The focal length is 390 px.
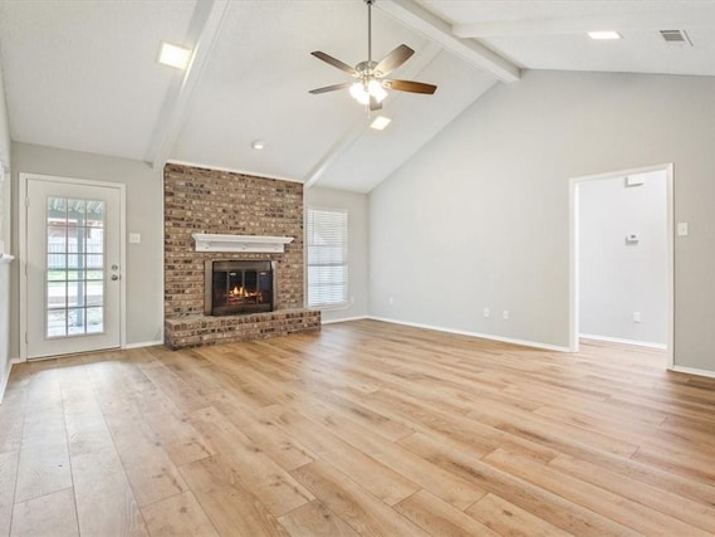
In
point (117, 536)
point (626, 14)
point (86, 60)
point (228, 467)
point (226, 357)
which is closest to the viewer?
point (117, 536)

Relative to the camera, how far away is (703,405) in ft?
9.59

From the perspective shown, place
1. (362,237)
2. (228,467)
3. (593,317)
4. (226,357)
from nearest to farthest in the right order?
(228,467)
(226,357)
(593,317)
(362,237)

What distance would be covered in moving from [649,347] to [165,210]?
6656 millimetres

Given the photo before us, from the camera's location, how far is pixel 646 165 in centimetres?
406

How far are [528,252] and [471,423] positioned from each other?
3126mm

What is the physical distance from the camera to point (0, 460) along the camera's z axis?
2.32 metres

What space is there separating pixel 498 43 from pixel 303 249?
4207 millimetres

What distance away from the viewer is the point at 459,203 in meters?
5.97

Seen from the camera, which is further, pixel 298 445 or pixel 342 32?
pixel 342 32

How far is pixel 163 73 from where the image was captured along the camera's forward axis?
3962 mm

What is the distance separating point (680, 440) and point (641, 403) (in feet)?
2.22

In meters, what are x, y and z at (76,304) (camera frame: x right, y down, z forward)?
(-3.39, 0.44, 4.87)

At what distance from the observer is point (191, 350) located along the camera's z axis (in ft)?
16.5

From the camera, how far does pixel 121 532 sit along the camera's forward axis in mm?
1677

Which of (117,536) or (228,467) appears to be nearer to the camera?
(117,536)

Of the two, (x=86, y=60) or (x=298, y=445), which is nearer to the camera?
(x=298, y=445)

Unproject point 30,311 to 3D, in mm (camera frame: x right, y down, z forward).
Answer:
(-3705, 485, 4607)

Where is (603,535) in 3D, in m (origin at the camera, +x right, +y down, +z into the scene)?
(1.01, 1.09, 1.56)

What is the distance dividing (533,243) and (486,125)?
1.86m

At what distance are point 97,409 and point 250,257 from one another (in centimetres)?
339

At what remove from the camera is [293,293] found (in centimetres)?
671

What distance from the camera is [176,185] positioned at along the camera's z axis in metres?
5.56
